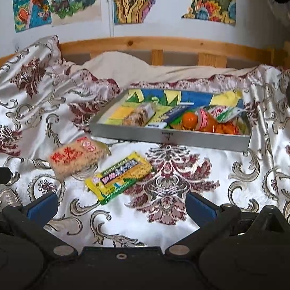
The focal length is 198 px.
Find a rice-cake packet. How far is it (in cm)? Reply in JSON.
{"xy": [75, 158], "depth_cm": 34.6}
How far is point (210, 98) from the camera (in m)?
0.528
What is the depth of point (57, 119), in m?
0.460
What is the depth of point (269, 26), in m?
0.547
